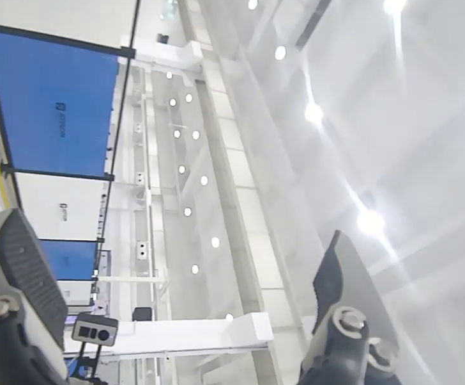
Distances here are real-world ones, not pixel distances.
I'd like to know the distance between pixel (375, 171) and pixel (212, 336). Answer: It's about 3.66 metres.
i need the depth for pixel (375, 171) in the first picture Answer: I'd estimate 4.78 metres.
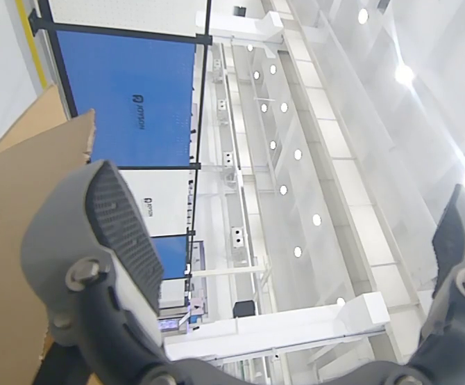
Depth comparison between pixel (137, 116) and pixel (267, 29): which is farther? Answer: Pixel (267, 29).
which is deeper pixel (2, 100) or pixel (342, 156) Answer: I think pixel (342, 156).
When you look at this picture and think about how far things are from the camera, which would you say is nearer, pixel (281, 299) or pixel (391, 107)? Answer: Pixel (391, 107) is nearer the lens.
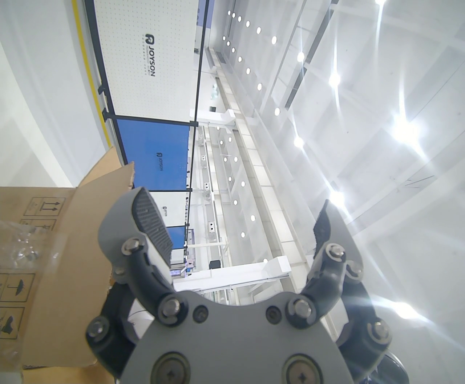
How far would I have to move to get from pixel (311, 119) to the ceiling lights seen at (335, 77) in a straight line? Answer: It's about 1.16 metres.
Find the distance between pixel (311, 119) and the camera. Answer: 5.08 metres from the camera.
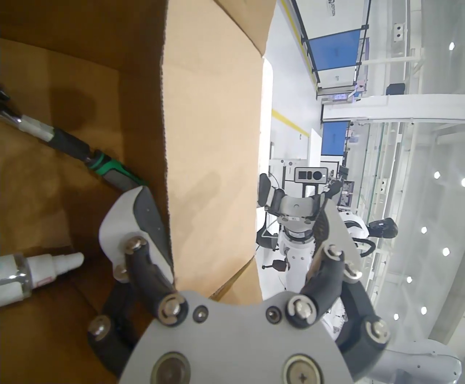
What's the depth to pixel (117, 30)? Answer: The depth is 0.13 metres.
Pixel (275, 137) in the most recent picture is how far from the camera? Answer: 2.54 metres or so.
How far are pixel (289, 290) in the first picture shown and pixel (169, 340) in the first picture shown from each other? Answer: Around 2.38 metres.
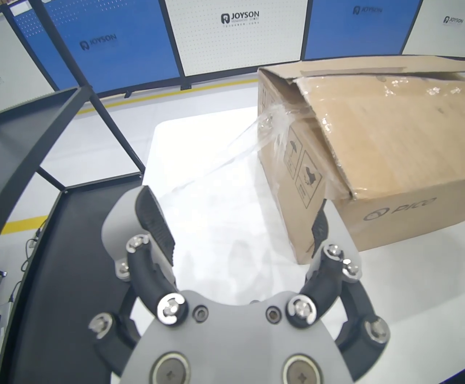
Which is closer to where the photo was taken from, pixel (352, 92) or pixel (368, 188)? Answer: Going with pixel (368, 188).
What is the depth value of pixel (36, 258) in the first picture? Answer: Approximately 0.09 metres.
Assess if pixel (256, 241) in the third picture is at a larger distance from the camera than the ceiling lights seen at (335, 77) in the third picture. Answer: Yes.
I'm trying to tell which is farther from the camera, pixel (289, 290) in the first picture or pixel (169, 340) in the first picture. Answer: Pixel (289, 290) in the first picture is the more distant one.
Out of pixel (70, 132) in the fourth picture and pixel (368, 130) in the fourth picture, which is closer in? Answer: Looks like pixel (70, 132) in the fourth picture.
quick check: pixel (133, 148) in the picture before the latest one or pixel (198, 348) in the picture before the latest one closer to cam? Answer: Pixel (198, 348) in the picture before the latest one sits closer.
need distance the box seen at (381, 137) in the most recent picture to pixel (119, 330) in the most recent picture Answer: Estimated: 0.19 metres.
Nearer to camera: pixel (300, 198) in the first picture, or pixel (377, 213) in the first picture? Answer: Pixel (377, 213) in the first picture is closer to the camera.
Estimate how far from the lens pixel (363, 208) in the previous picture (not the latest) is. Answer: Depth: 5.34 metres.
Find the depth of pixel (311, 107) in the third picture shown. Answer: I'd estimate 5.04 metres.
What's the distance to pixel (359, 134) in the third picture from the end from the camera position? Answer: The depth is 3.94 metres.
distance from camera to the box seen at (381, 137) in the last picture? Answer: It's 0.12 metres away.
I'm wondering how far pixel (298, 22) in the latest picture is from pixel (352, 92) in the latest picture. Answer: They're about 2.50 metres apart.
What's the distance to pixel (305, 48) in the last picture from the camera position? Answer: Roughly 2.00 metres from the viewpoint.
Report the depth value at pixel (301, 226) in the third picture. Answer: Depth: 5.44 metres.
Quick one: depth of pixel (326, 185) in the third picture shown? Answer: Estimated at 4.74 metres.
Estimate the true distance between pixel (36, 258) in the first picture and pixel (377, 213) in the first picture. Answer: ~5.10 metres
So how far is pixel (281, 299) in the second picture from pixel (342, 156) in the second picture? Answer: That's roughly 3.10 metres.
